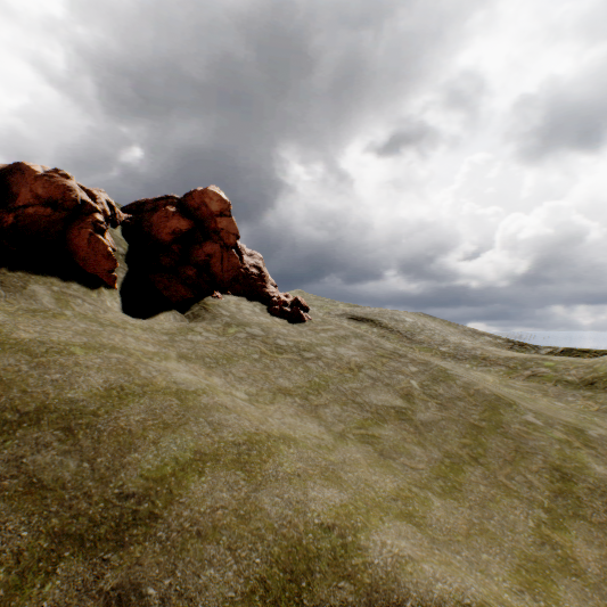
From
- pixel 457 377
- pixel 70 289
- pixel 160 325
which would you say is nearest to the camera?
pixel 70 289

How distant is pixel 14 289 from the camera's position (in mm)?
14650

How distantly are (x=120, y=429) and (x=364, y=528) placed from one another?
248 inches

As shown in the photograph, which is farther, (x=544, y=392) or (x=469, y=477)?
(x=544, y=392)

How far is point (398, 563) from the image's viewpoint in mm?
7640

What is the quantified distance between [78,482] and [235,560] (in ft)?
12.3

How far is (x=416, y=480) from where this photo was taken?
12.4 m

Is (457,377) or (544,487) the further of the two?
(457,377)

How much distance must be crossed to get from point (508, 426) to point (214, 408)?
1370cm

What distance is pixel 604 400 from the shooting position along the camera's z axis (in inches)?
1049

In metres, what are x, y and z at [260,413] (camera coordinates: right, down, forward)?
(-1.48, 3.74, 12.69)

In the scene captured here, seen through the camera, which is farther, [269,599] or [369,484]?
[369,484]

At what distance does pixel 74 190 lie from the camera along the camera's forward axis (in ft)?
59.8

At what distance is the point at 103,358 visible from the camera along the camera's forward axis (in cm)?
1219

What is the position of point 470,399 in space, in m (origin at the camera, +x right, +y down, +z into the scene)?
(8.61, 4.88, 19.13)

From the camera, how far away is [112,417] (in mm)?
9654

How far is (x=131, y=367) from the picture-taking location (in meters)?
12.2

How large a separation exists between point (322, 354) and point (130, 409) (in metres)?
12.2

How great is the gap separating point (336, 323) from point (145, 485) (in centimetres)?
1996

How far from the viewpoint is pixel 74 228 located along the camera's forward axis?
59.5 ft

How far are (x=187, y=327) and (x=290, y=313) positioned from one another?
28.1ft

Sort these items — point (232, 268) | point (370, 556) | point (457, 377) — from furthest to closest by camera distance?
1. point (232, 268)
2. point (457, 377)
3. point (370, 556)

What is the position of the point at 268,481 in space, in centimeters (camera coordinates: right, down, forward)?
(-87, 434, 925)
